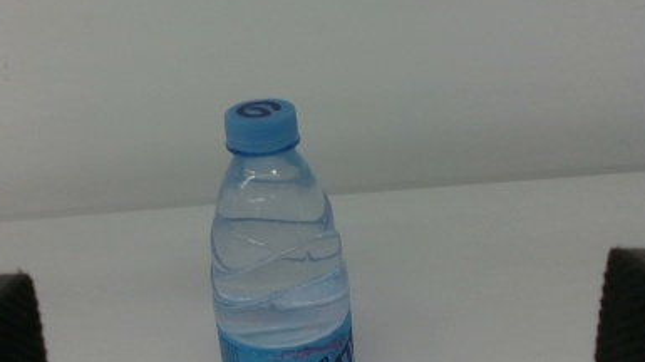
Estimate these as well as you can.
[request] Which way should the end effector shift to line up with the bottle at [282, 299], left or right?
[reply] Compared with the jaws, the bottle at [282, 299] is off to the left.
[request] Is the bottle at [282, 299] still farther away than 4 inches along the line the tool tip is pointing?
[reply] yes
